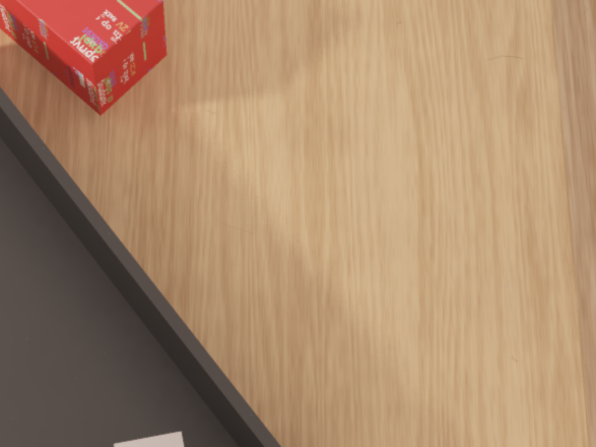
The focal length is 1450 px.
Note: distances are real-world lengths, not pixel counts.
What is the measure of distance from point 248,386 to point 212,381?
78 mm

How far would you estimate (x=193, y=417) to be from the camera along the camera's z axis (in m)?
0.886

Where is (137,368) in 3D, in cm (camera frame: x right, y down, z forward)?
(-9.9, 9.0, 89.6)

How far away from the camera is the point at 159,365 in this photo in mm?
898

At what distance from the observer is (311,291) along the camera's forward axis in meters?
0.925

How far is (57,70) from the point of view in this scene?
3.152 ft

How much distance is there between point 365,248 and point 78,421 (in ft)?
0.700

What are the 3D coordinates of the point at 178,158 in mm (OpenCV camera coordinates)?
(-79, -43, 956)

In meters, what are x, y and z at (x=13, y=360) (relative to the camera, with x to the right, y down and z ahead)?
(-0.176, 0.085, 0.894)

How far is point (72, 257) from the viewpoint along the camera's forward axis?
922 millimetres

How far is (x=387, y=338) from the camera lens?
0.915 metres

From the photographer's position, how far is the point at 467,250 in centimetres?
94.1

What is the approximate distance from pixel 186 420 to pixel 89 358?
72mm

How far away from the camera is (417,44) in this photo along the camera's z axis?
99.8 centimetres

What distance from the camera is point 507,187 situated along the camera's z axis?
0.960 m
